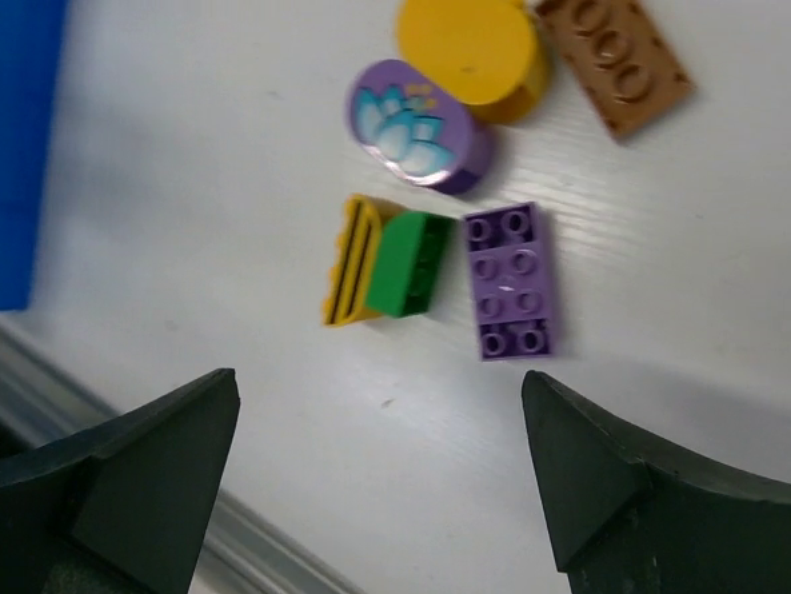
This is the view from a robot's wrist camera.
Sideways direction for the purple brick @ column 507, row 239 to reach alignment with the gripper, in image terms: left.
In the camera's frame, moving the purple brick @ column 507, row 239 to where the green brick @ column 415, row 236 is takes 3.8 centimetres to the left, 0.1 centimetres up and 0.3 centimetres forward.
